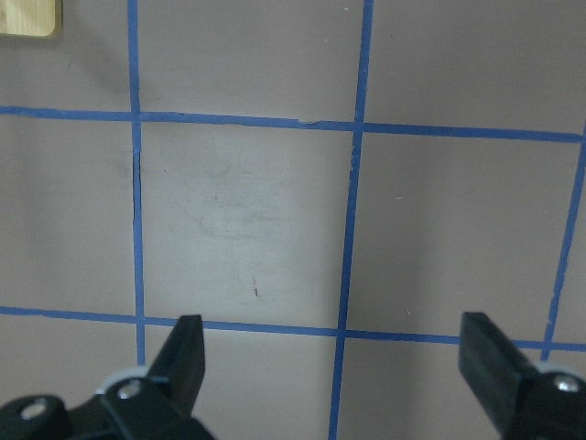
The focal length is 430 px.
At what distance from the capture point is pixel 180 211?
1.572 ft

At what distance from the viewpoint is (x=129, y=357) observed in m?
0.519

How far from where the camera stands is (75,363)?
0.523m

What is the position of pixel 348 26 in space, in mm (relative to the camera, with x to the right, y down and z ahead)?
(48, -195, 434)

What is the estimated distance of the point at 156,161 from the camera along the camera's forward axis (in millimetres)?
469

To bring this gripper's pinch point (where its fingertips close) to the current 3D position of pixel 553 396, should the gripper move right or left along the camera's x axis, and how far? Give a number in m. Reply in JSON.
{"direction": "right", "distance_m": 0.045}

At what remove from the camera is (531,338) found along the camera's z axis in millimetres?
495

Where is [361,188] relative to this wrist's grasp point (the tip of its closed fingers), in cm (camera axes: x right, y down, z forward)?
(5.5, -7.2, 30.8)

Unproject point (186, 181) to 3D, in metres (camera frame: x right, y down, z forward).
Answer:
(-0.126, -0.042, 0.472)

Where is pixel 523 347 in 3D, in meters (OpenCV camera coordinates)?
(0.260, 0.150, 0.498)

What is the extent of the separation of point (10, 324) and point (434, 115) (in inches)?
21.58

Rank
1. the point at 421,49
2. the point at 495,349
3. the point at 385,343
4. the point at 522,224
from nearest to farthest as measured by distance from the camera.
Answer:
the point at 495,349
the point at 421,49
the point at 522,224
the point at 385,343

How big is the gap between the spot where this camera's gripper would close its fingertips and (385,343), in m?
0.371

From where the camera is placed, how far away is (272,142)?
0.460 metres

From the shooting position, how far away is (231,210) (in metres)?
0.477

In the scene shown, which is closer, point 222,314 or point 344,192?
point 344,192

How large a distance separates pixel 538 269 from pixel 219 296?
1.191 ft

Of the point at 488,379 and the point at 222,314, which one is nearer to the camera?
the point at 488,379

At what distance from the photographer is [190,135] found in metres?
0.462

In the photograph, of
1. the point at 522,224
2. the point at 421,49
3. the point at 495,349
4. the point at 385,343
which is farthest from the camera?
the point at 385,343

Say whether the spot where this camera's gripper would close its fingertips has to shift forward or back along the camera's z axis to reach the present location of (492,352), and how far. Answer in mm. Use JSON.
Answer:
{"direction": "back", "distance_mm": 40}

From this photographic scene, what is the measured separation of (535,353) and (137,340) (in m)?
0.470

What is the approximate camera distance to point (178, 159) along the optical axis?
18.39 inches

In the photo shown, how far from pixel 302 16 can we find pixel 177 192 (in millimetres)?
228

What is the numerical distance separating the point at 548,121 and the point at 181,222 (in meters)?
0.408

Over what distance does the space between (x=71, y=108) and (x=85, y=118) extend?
1.8 cm

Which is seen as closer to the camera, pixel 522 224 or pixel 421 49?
pixel 421 49
